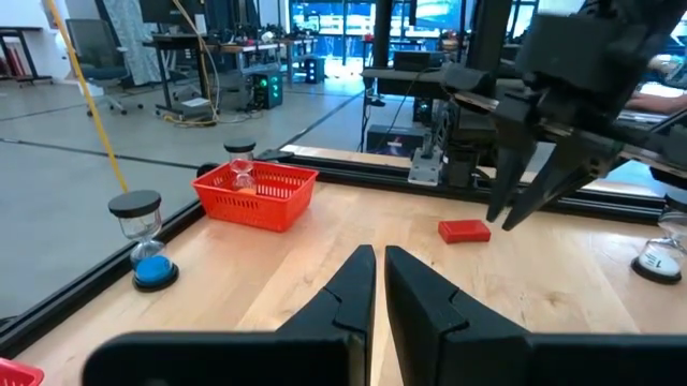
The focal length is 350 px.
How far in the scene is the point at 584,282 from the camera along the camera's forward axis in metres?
0.40

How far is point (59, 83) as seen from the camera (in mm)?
5317

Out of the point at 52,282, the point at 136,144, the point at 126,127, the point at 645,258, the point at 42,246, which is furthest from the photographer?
the point at 126,127

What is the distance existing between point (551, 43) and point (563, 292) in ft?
0.96

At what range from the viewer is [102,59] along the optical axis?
171.12 inches

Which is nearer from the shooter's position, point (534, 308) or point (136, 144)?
point (534, 308)

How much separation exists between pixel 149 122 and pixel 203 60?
92.8 cm

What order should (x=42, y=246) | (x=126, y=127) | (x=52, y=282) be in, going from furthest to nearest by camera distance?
(x=126, y=127) → (x=42, y=246) → (x=52, y=282)

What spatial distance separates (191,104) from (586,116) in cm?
408.8

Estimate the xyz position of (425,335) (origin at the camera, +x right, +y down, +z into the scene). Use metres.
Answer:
(0.016, 0.027, 0.068)

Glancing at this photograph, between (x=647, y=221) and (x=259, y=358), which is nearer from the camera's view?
(x=259, y=358)

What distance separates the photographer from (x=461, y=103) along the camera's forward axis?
1.030 feet

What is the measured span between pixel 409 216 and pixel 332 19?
4.65 metres

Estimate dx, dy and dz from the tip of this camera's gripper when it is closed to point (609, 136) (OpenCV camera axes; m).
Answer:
(0.158, -0.058, 0.111)

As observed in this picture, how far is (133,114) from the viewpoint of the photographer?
13.553ft

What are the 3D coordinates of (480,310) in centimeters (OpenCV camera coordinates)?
(2.5, 2.2, 6.6)

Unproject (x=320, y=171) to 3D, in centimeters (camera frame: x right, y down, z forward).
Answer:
(-4.8, -4.8, 64.2)

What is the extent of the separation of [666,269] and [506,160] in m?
0.32

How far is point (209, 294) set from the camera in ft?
1.20

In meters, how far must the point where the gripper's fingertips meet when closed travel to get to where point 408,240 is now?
0.37

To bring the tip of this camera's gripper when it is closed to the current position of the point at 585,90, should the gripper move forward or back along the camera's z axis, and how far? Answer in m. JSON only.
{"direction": "forward", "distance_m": 0.101}

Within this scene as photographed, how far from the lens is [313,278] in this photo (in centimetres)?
39.3

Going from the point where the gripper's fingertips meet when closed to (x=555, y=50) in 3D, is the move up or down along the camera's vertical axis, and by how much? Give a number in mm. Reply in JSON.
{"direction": "up", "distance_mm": 103}

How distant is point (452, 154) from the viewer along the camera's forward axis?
0.57 meters

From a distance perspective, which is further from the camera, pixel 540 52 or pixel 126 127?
pixel 126 127

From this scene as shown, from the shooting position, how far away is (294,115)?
13.872ft

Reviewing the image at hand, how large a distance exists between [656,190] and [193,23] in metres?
3.93
